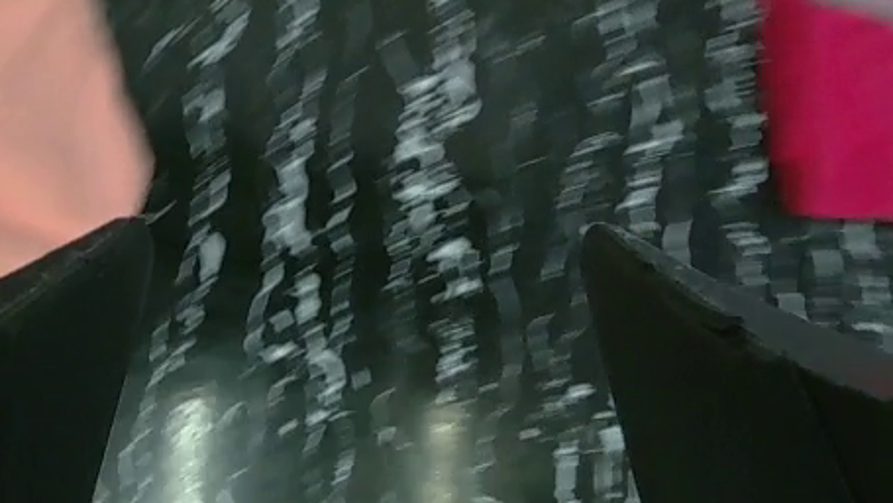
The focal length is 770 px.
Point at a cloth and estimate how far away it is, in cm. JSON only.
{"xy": [840, 75], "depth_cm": 82.1}
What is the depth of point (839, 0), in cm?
80.7
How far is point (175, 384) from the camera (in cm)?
48.2
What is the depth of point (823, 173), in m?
0.771
